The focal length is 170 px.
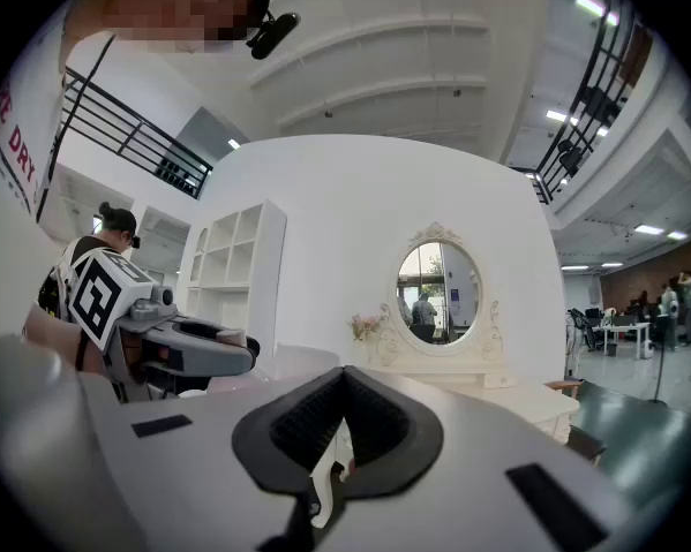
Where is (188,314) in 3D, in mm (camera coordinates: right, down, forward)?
(-1514, 356, 1320)

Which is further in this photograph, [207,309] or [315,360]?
[207,309]

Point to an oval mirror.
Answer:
(437, 290)

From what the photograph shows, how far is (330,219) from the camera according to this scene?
122.7cm

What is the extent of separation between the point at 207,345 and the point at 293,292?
3.647ft

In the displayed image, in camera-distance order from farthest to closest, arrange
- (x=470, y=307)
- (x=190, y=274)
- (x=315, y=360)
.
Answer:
(x=190, y=274) → (x=315, y=360) → (x=470, y=307)

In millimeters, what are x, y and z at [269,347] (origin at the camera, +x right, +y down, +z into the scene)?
(-539, 504, 1118)

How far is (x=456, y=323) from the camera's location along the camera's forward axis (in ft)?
2.709

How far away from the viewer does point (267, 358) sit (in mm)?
1084

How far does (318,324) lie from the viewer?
1065 mm

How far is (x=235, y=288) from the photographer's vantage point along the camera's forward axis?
1151 millimetres

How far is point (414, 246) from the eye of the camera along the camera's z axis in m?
0.948

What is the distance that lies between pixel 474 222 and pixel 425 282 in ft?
1.553

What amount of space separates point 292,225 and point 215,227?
80.6 centimetres

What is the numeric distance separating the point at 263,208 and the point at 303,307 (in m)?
0.776

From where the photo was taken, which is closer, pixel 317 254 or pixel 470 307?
pixel 470 307

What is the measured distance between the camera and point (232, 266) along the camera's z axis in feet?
3.831

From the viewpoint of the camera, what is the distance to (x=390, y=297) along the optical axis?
3.053 feet
